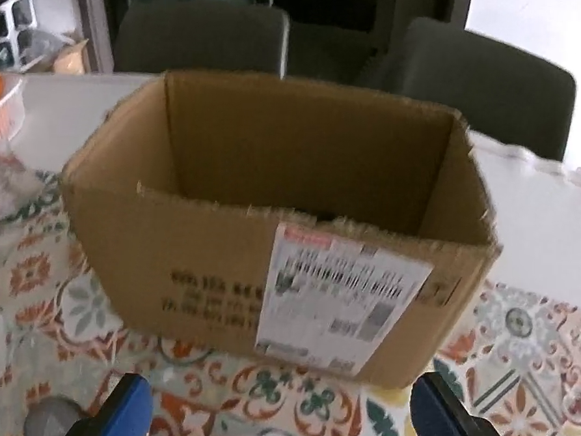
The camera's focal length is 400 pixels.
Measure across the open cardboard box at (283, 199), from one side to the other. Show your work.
Real size ≈ 20.3 cm
Opposite edges: (249, 355), (310, 81)
Size in pixels = √((310 − 249)² + (355 − 81)²) = 281 px
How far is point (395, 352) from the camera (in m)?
0.243
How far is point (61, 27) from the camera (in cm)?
144.5
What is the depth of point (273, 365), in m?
0.294
